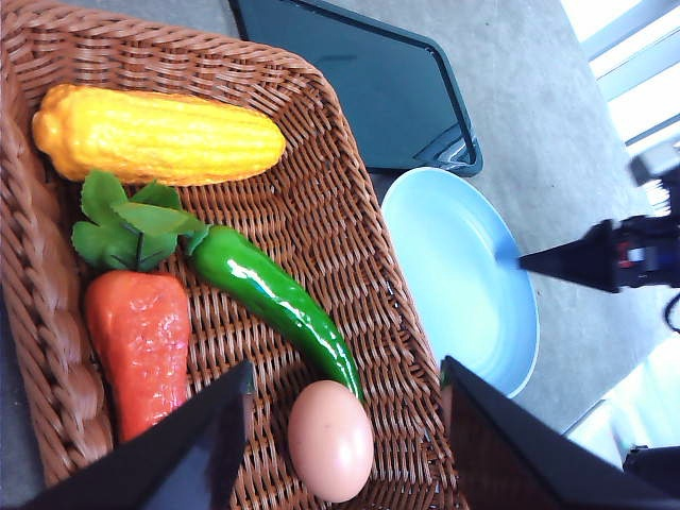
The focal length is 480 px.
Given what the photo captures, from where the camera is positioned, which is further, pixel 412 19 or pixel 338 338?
pixel 412 19

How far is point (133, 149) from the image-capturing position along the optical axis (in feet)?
0.722

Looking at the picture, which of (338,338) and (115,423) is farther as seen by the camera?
(338,338)

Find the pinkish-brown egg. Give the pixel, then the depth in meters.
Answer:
(330,440), 0.238 meters

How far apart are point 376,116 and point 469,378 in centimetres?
35.8

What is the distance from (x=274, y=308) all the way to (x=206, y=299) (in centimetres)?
3.8

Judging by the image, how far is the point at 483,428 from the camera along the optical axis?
3.65 inches

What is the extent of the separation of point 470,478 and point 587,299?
1.826 ft

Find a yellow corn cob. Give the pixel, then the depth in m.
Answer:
[160,134], 0.229 m

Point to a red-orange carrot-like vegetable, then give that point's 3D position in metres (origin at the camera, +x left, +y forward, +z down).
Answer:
[138, 335], at (0.090, 0.203, 0.034)

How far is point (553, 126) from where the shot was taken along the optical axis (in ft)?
2.350

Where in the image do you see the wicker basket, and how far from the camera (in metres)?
(319, 203), 0.312 metres

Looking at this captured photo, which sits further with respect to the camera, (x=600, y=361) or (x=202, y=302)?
(x=600, y=361)

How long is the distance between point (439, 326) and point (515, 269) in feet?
0.411

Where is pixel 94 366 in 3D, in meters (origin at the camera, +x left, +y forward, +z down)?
(0.111, 0.207, 0.048)

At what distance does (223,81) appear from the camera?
0.930 feet

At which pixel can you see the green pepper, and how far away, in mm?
(276, 302), 259 mm

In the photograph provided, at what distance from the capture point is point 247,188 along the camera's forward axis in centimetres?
31.0

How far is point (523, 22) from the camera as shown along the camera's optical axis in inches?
31.21

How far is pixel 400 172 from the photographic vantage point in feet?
1.416

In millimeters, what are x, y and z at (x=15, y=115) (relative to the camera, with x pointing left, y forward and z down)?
(135, 192, -55)

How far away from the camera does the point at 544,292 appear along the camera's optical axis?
0.533 m
